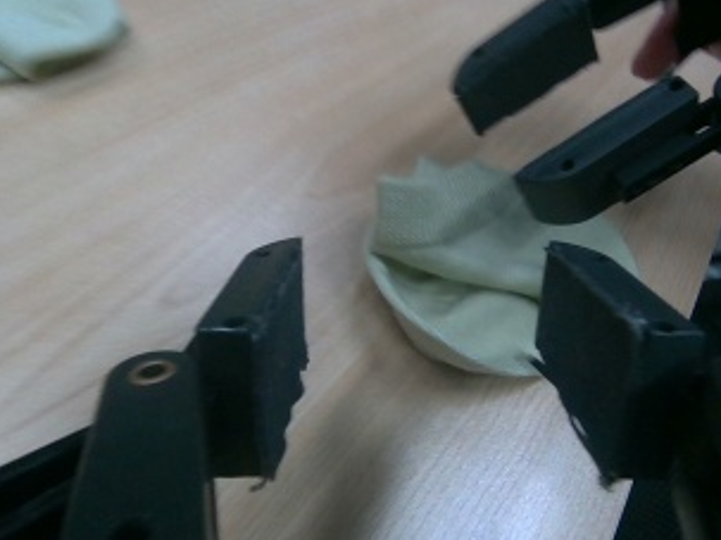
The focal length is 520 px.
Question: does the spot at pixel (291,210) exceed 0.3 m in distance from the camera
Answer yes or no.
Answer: No

